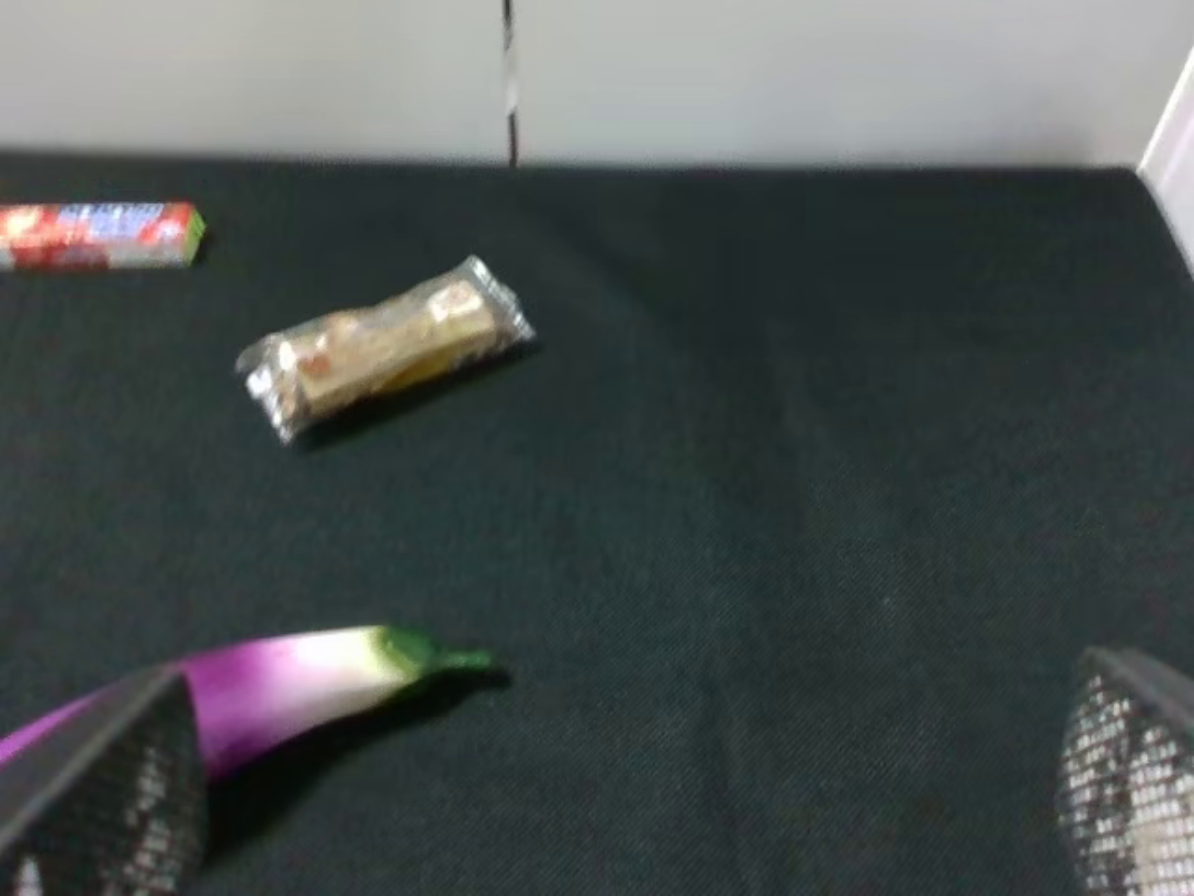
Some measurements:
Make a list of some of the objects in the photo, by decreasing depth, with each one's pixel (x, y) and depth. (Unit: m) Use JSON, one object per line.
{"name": "red candy pack", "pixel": [86, 236], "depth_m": 0.579}
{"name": "wrapped snack bar", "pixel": [303, 376], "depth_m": 0.497}

